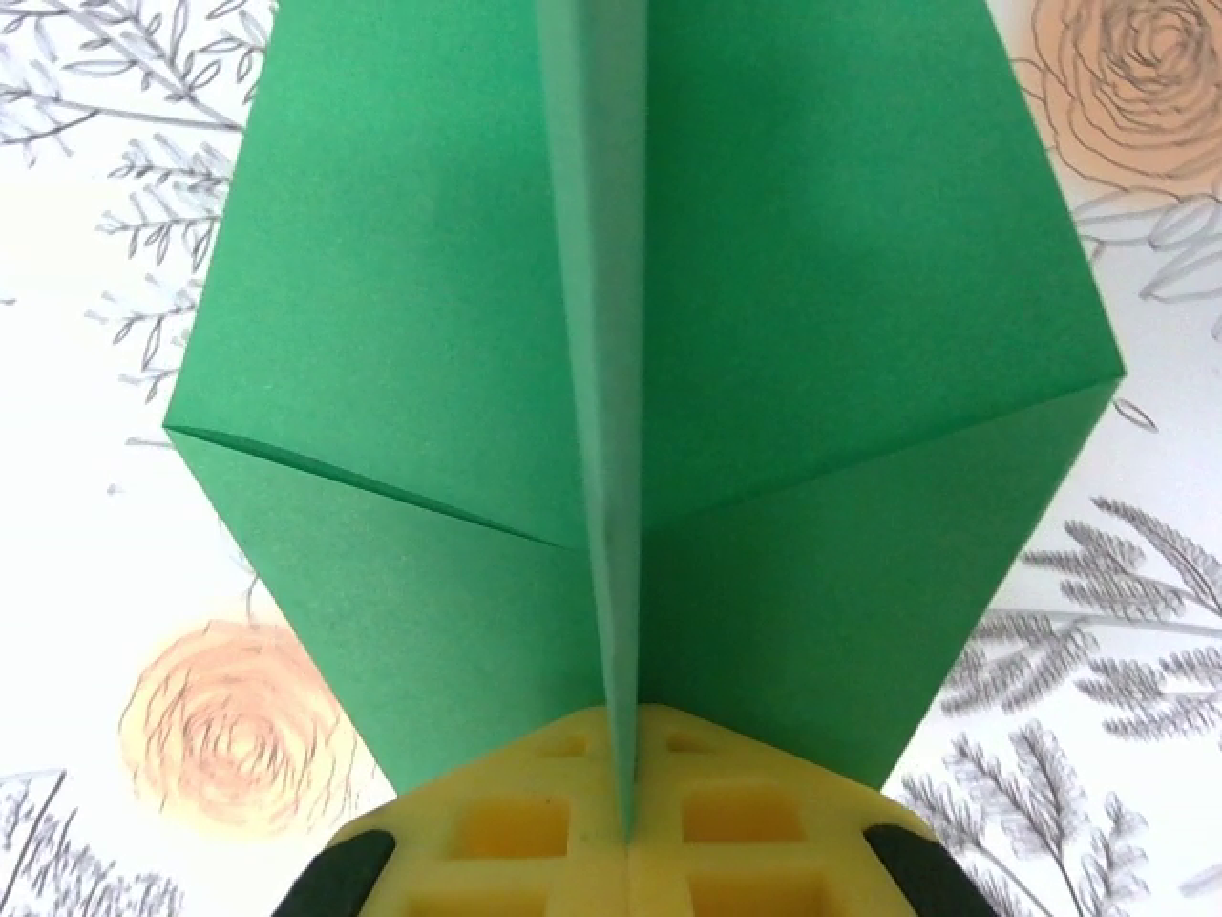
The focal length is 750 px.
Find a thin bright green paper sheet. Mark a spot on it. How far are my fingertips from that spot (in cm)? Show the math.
Where the fingertips would meet: pixel (626, 742), depth ≈ 9.3 cm
Thin bright green paper sheet: pixel (554, 440), depth ≈ 8.3 cm
Ahead = object depth - fingertip depth = 8.3 - 9.3 = -1.0 cm
Right of the fingertips ≈ -0.8 cm
Down from the fingertips ≈ -3.8 cm
Total distance = √(ahead² + right² + down²) = √((-1.0)² + (-0.8)² + (-3.8)²) = 4.0 cm
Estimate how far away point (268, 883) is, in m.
0.117
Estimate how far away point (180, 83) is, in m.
0.107
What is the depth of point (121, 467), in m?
0.112
